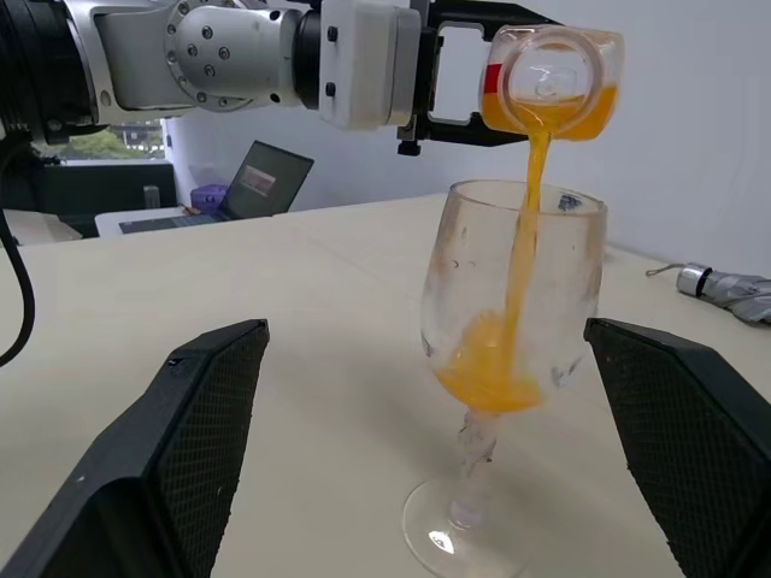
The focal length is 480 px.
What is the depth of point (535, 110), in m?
0.19
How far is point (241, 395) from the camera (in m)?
0.09
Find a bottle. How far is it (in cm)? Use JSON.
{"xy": [549, 77], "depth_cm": 18.5}
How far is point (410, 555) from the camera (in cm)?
23.4
